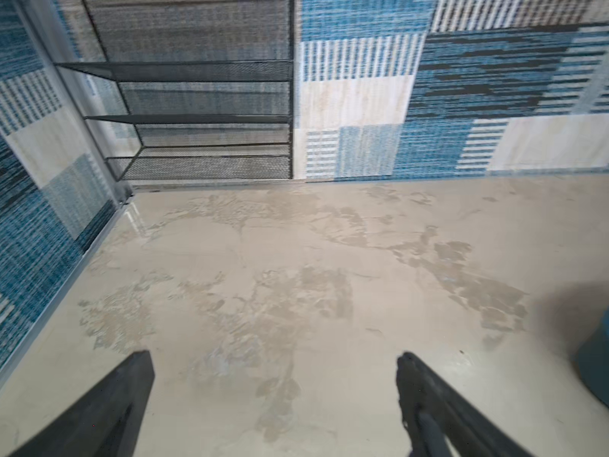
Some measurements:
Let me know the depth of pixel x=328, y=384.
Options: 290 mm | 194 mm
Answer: 290 mm
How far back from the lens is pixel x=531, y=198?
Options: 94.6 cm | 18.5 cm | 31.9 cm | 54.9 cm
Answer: 54.9 cm
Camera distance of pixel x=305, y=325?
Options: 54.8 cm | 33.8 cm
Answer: 33.8 cm
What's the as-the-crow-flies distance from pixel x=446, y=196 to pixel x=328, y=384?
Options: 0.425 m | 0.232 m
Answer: 0.425 m
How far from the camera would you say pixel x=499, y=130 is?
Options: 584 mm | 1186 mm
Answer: 584 mm
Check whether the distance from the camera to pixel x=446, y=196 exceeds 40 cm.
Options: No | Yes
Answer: Yes
